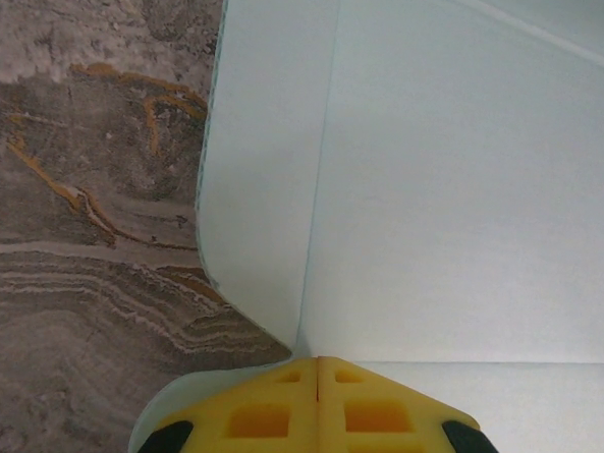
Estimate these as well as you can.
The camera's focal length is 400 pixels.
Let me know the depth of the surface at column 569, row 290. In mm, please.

approx. 127 millimetres

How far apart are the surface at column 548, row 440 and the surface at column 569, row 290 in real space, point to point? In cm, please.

approx. 4.8 centimetres

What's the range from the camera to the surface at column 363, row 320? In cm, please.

approx. 10.0 centimetres

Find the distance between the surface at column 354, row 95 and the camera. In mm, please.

approx. 100 millimetres

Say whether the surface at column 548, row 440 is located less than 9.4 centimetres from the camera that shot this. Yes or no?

no

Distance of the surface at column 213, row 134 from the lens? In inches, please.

approx. 3.5 inches

